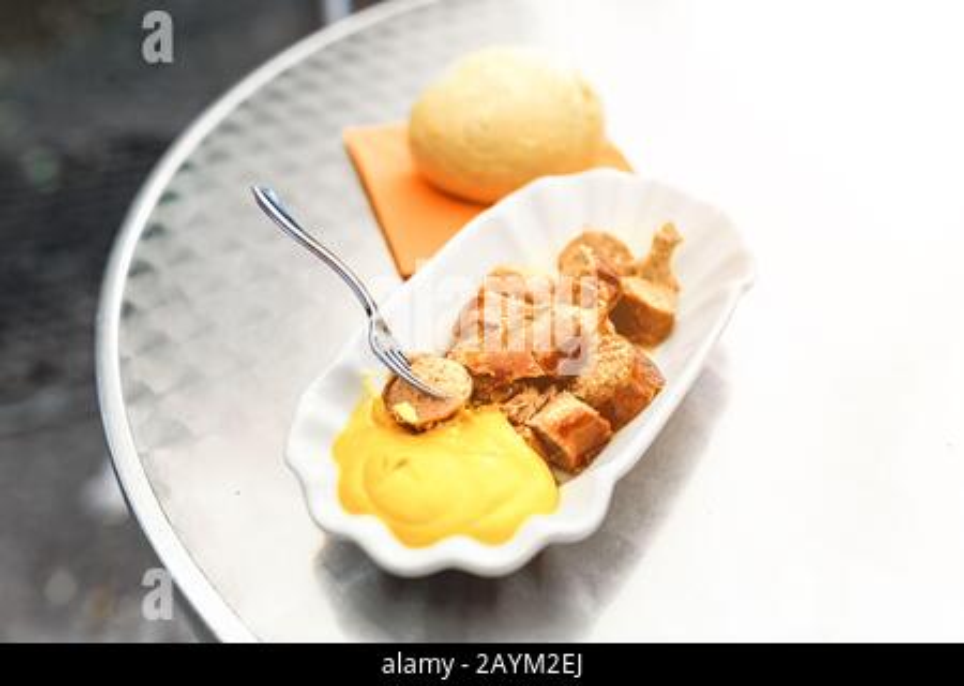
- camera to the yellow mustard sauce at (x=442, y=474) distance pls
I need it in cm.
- Roughly 50.0 cm
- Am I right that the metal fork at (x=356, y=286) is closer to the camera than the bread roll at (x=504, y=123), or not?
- Yes
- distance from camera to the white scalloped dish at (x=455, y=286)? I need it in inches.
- Roughly 23.5 in
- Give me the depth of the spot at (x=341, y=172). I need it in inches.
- Roughly 28.3 in
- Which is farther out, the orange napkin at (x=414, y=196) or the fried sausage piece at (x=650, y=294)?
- The orange napkin
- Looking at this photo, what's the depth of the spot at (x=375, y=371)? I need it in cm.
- Roughly 54.4 cm
